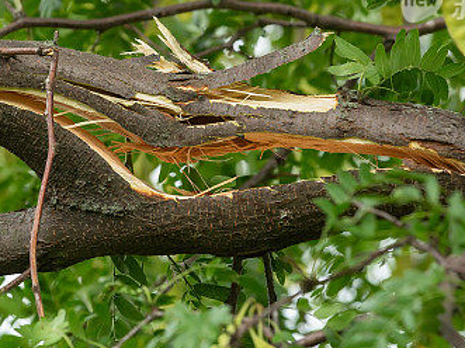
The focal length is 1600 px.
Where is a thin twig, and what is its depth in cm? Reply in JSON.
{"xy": [44, 173], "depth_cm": 123.7}
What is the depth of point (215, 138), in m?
1.283
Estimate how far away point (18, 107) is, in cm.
127.1
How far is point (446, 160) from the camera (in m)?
1.249
